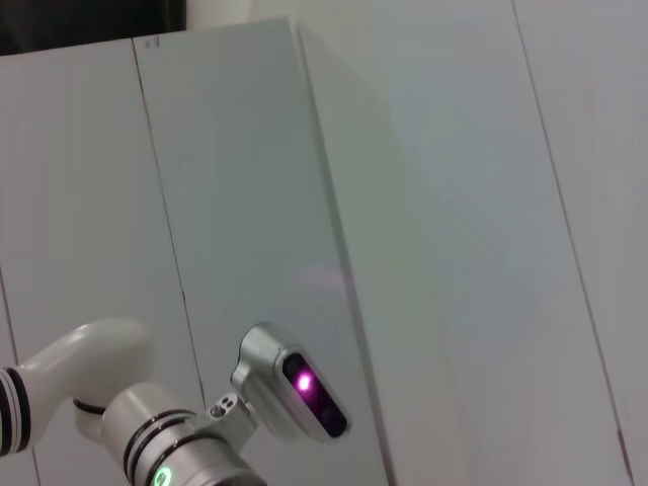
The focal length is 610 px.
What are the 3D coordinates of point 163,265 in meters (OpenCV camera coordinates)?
(-0.356, 0.044, 1.307)

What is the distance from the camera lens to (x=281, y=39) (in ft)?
4.261

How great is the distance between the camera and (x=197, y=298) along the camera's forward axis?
1309 millimetres

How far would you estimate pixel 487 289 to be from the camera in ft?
2.366

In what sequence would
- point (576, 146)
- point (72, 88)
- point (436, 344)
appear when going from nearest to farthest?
point (576, 146), point (436, 344), point (72, 88)

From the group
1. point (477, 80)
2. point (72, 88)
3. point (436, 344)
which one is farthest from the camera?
point (72, 88)

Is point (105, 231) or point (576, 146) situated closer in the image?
point (576, 146)

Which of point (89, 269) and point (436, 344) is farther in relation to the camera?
point (89, 269)

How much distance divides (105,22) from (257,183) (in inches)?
118.67

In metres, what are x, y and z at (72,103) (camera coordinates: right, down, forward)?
(-0.542, -0.297, 1.298)

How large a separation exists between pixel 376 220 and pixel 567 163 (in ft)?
1.670

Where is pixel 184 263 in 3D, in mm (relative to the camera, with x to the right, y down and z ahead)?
(-311, 40, 1308)

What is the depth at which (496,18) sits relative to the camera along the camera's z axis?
602 mm

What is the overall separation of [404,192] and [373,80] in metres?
0.179

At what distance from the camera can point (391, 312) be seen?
3.453 feet

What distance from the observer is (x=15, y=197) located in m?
1.295

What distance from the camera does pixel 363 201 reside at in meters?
1.072

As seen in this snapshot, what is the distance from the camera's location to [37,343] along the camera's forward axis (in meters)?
1.300

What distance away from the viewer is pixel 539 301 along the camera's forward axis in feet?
2.051

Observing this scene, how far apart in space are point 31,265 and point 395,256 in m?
0.797

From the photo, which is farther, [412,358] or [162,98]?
[162,98]

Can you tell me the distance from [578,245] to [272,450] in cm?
94.5

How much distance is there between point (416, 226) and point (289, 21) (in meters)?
0.657
